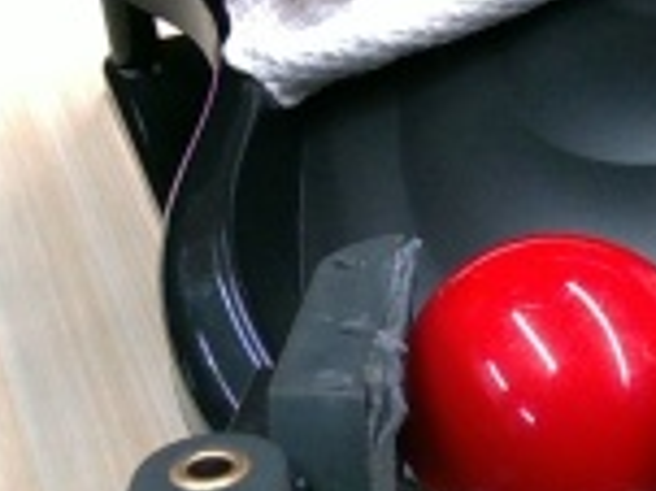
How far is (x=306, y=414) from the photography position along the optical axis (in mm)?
76

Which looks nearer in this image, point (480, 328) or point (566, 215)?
point (480, 328)

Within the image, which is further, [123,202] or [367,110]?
[123,202]

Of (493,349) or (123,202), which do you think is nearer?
(493,349)

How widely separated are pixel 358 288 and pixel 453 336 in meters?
0.012

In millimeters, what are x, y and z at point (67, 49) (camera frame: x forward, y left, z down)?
(366, 94, -72)

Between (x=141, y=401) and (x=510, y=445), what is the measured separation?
0.188 m

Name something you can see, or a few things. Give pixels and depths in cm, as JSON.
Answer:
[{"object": "red ball", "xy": [558, 393], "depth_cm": 8.3}]

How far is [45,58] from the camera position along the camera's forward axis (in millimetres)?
363

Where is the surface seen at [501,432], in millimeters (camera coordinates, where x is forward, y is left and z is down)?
(84, -16, 17)

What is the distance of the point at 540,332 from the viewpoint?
0.086m

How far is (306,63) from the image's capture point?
0.185 m

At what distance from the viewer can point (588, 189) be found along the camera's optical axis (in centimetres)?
16.1

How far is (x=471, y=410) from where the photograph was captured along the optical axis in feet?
0.282

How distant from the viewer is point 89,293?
0.935 feet

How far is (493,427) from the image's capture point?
0.085 m

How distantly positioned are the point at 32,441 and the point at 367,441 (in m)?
0.195

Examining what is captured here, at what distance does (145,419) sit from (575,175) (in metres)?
0.140
